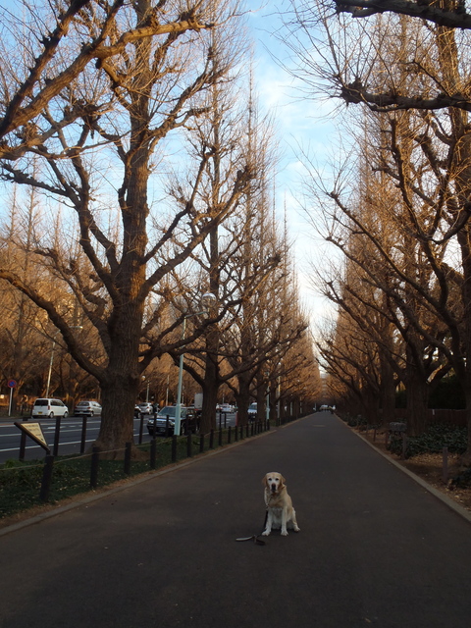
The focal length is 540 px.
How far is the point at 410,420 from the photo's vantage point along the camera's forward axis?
21.1m

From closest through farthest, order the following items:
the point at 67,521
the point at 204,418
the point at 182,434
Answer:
the point at 67,521, the point at 204,418, the point at 182,434

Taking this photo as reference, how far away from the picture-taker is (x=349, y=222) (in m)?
19.2

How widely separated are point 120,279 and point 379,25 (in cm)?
822

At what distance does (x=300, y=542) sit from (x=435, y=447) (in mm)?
11758

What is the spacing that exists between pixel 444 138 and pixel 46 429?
22.7m

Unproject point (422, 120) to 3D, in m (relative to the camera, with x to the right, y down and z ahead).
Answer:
(3.96, -4.11, 11.42)

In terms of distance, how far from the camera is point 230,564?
5.43 meters

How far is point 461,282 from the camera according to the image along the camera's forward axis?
13.0 metres

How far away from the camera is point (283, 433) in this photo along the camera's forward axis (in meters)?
33.5

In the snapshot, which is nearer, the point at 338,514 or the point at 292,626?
the point at 292,626

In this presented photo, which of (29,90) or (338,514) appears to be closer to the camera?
(29,90)

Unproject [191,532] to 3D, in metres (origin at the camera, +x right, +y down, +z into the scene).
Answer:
(-0.55, 2.73, 6.75)

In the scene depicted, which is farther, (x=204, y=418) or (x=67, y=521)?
(x=204, y=418)

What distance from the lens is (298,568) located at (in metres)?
5.36

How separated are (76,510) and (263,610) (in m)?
4.40

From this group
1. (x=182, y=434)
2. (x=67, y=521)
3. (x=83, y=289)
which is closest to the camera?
(x=67, y=521)

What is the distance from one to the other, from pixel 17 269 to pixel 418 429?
23649mm

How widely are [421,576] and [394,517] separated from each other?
9.62 feet

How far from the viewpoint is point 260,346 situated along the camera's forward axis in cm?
2561

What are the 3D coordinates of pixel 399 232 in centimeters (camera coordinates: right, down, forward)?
(454, -226, 1487)

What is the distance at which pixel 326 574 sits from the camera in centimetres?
523

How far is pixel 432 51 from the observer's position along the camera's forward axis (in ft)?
32.2
